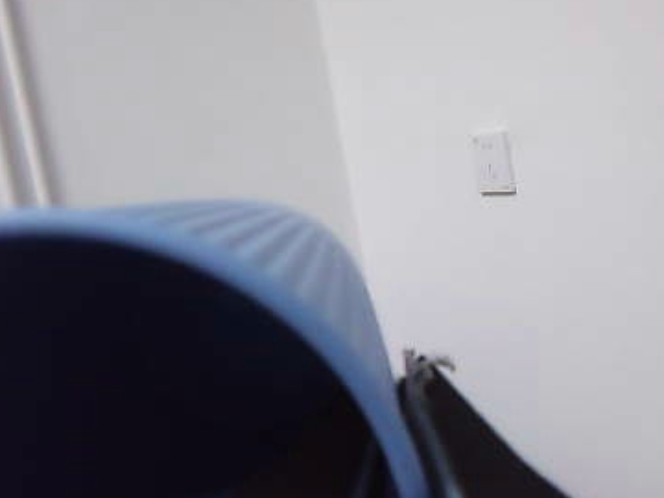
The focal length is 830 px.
Out of the ribbed blue cup near (172,233) and point (76,19), the one further from the camera is point (76,19).
From where the picture was taken, point (6,172) is about 4.1 ft away.
Of point (423,130) and point (554,229), the lower depth value goes to point (554,229).
The camera sees point (220,41) at a depth of 4.3 ft.
Point (369,117) appears at a camera distance of 4.3 ft.
The estimated depth of point (268,21) from the camera is 4.4 ft.
